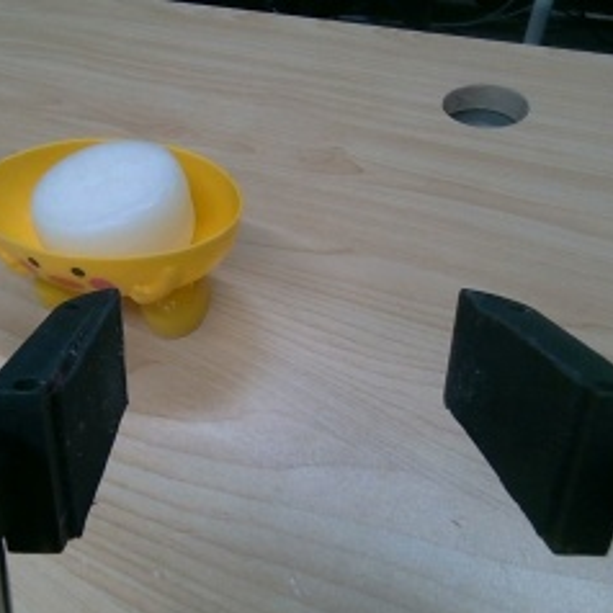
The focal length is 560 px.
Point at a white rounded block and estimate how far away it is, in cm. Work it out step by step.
Pixel: (117, 197)
Edge pixels: (32, 198), (189, 198)
Size in the image = 189 - 32 = 157 px
True size ≈ 6.3 cm
Distance = focal length * true size / size in the image = 560 * 6.3 / 157 = 22.5 cm
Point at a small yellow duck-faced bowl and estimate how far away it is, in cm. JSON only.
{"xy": [142, 274], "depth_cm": 21.2}
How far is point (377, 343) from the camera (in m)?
0.24
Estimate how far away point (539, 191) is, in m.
0.29
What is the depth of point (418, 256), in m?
0.27
